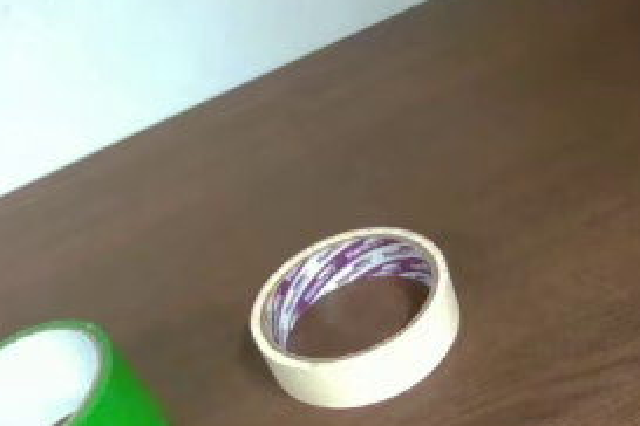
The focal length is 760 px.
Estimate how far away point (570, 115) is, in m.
0.434
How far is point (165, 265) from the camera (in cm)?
44.5
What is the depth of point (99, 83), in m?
0.571
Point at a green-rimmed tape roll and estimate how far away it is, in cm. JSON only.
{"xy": [33, 392], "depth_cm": 35.5}
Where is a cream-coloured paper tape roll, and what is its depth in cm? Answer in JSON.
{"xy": [357, 380], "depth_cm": 31.0}
